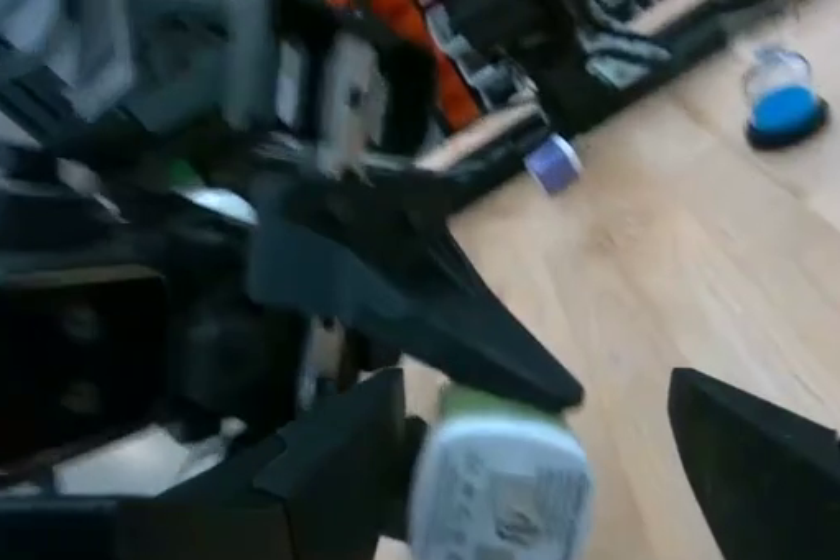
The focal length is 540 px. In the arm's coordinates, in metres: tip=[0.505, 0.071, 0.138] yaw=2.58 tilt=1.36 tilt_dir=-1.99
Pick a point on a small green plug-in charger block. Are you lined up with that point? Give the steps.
Small green plug-in charger block: at (502, 501)
Where the gripper would land if lowered straight down: (535, 388)
Offset right in the picture ~ -0.006 m
Offset up in the picture ~ -0.028 m
Picture right, in the arm's axes = (cos(yaw), sin(yaw)) = (cos(2.58), sin(2.58)) = (-0.846, 0.533)
Picture up, in the arm's axes = (-sin(yaw), cos(yaw)) = (-0.533, -0.846)
Move = offset right * picture right + offset up * picture up = -0.006 * (-0.846, 0.533) + (-0.028) * (-0.533, -0.846) = (0.020, 0.020) m
New position = tip + move = (0.505, 0.071) + (0.020, 0.020) = (0.525, 0.091) m
Distance to move = sqrt(0.020**2 + 0.020**2) = 0.028 m
Lined up (within 0.02 m)? 0.028 >= 0.02, so no
